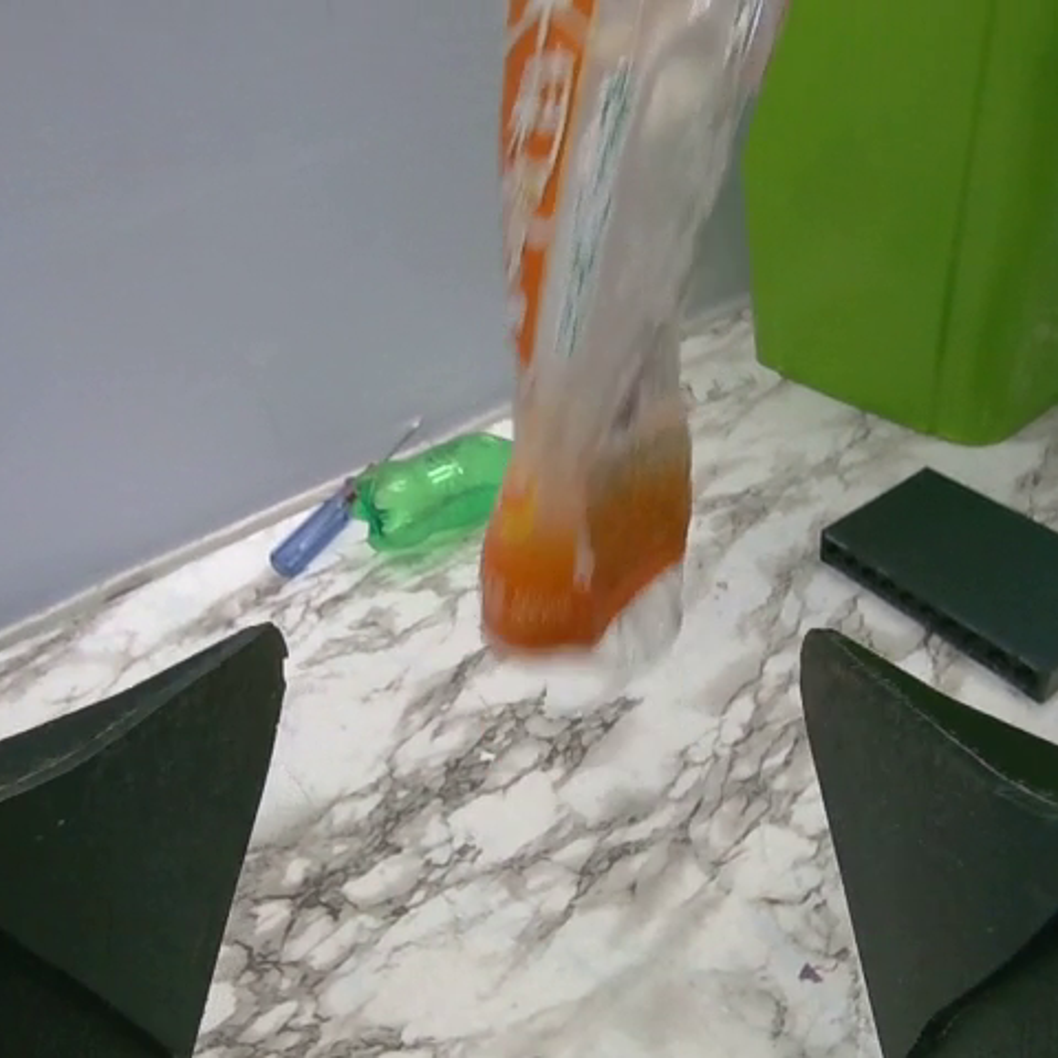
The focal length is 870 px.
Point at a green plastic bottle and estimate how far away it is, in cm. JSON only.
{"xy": [433, 497], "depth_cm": 59.5}
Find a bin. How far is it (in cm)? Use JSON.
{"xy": [973, 166], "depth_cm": 50.8}
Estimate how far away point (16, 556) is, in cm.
61.6
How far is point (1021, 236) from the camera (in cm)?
52.3
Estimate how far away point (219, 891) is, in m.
0.122
